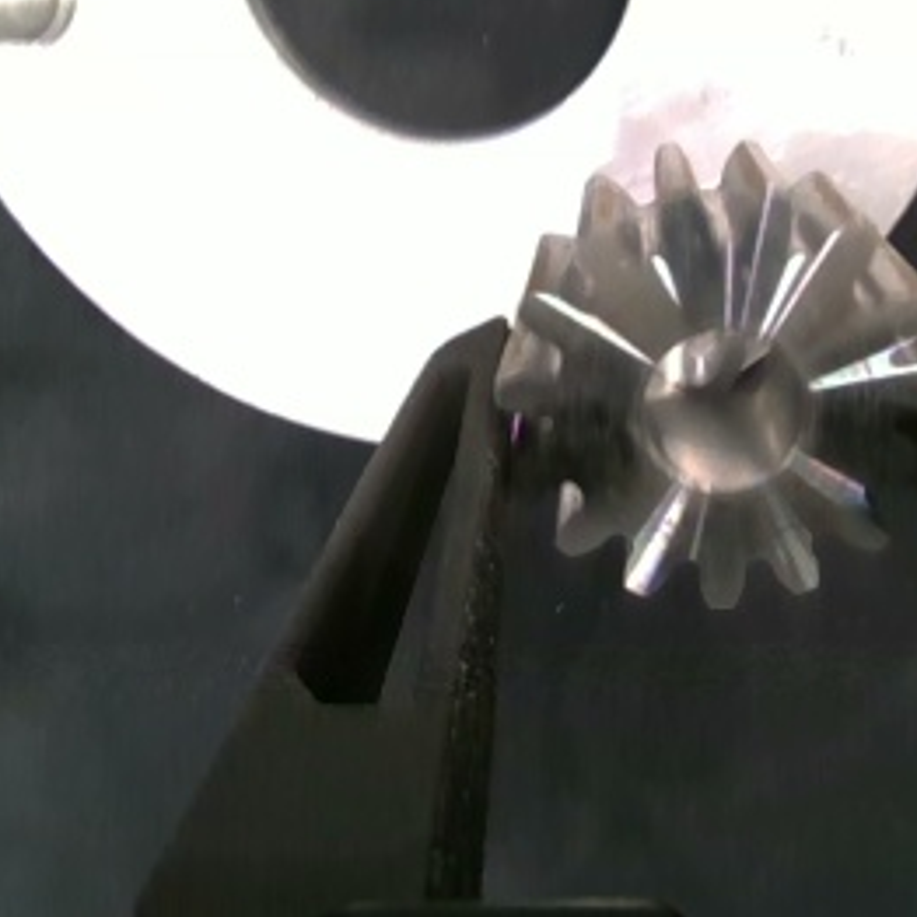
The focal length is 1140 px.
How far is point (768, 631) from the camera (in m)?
0.18
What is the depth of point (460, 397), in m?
0.11
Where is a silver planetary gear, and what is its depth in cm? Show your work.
Location: (729, 313)
Edge pixels: (624, 580), (813, 174)
Size in the image = sqrt((813 - 624)^2 + (580 - 174)^2) = 448 px
Actual size ≈ 4.4 cm
Depth = focal length * actual size / size in the image = 1140 * 4.4 / 448 = 11.2 cm
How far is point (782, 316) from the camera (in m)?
0.10
